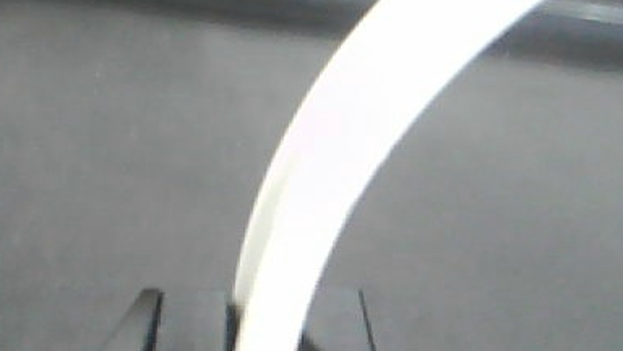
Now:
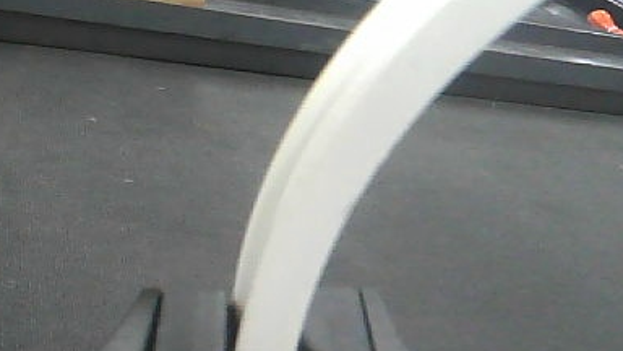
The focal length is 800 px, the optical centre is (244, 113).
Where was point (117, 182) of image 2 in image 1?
[123, 135]
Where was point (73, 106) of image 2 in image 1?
[78, 56]
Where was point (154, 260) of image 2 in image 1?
[161, 215]
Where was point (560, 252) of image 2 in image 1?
[570, 209]
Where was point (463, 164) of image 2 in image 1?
[473, 119]
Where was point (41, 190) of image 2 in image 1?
[45, 143]
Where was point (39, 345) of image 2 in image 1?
[45, 299]
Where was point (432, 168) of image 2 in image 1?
[441, 122]
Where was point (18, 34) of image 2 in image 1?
out of view
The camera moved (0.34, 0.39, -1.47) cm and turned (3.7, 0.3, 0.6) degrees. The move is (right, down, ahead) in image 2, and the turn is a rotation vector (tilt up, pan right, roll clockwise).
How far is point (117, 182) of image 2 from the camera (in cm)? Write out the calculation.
Match in image 1: (123, 135)
Lens distortion: small
Corrected for the turn = (123, 135) rotated by (-3.7, -0.3, -0.6) degrees = (119, 188)
Shift in y = 188 - 182 = 6 px, too small to triangulate
Depth by eye: about 73.9 cm
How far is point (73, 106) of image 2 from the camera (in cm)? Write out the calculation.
Match in image 1: (78, 56)
Lens distortion: small
Corrected for the turn = (78, 56) rotated by (-3.7, -0.3, -0.6) degrees = (74, 109)
Shift in y = 109 - 106 = 3 px, too small to triangulate
Depth by eye: about 85.4 cm
